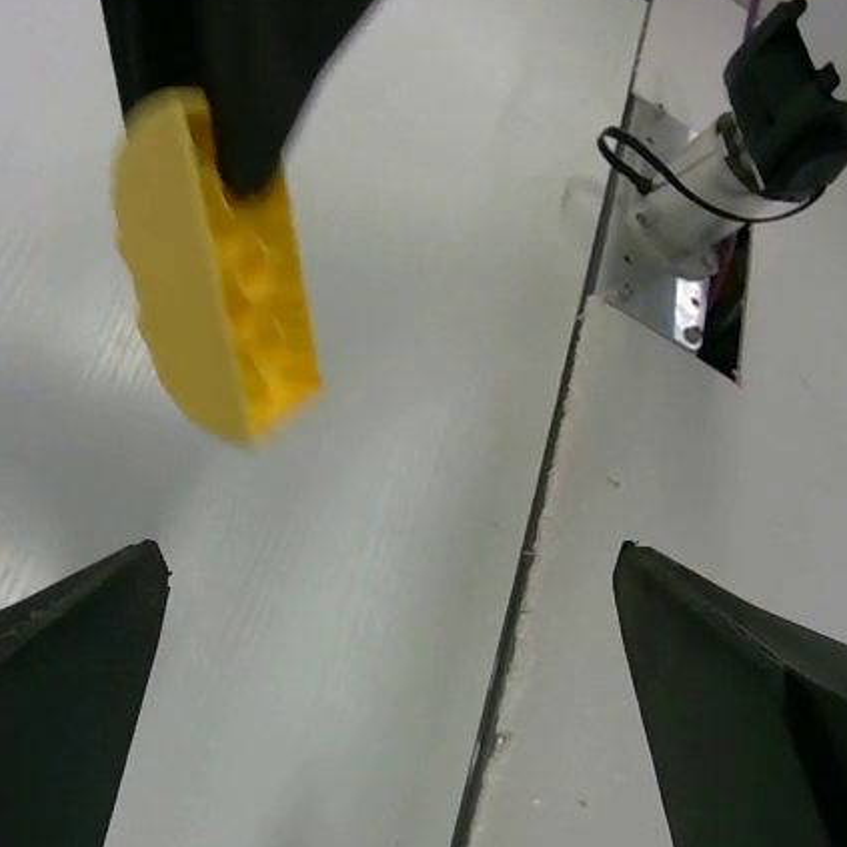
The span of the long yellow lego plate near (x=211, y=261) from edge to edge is three centimetres.
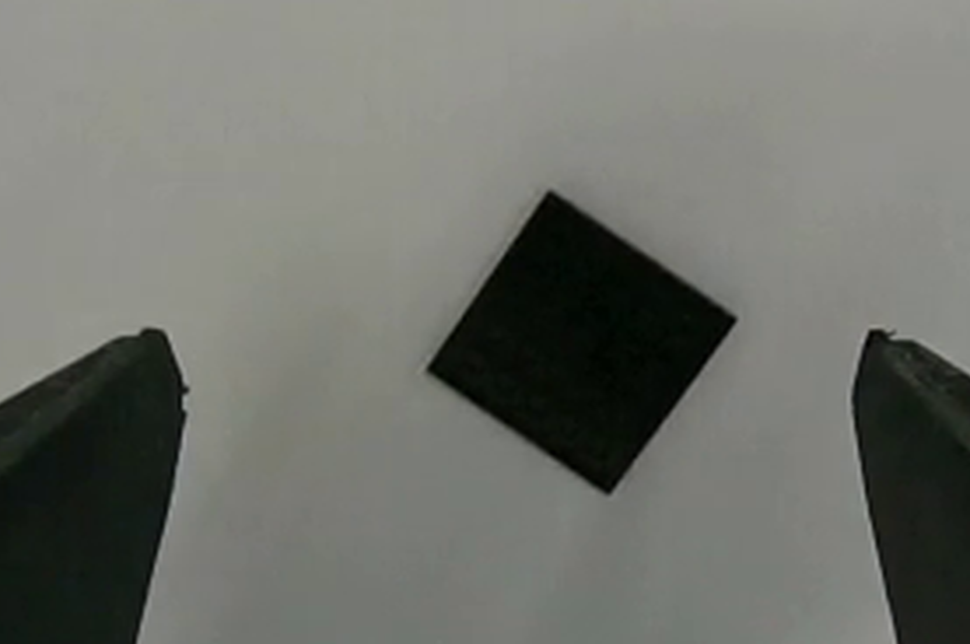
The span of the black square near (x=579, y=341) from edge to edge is five centimetres.
